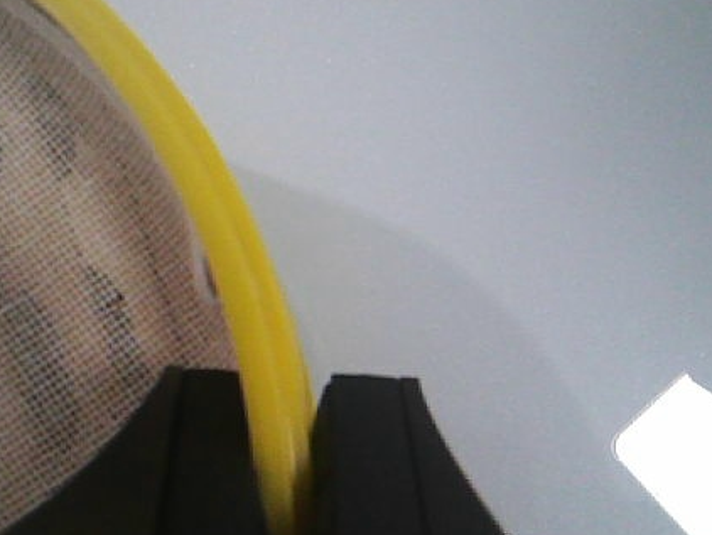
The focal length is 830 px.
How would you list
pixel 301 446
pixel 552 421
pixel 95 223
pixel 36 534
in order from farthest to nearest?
pixel 552 421
pixel 95 223
pixel 301 446
pixel 36 534

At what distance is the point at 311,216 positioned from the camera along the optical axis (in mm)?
235

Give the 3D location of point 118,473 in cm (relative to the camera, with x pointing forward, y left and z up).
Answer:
(8.5, 2.5, -2.1)

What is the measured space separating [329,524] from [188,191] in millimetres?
43

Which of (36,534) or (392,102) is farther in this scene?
(392,102)

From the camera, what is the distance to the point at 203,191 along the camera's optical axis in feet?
0.333

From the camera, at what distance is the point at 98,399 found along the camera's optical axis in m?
0.133

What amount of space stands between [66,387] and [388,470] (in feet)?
0.213

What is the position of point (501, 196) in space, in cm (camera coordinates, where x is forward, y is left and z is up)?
(23.7, -4.1, 2.0)

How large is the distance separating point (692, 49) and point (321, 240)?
119 mm

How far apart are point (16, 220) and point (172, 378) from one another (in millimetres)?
48

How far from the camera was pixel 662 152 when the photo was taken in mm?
239

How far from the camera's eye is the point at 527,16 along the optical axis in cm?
24.5

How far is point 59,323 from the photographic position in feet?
0.439

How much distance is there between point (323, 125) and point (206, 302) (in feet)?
0.391

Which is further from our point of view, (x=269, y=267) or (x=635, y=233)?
(x=635, y=233)

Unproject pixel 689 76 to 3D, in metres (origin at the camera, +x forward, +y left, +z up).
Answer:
(0.243, -0.094, 0.054)

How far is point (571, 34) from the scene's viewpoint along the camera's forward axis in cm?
24.4

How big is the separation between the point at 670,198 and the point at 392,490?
174mm

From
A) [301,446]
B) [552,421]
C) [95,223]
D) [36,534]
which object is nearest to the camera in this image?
[36,534]

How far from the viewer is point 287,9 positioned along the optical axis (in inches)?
9.65

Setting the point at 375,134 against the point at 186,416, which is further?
the point at 375,134

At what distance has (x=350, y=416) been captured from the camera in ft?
0.341
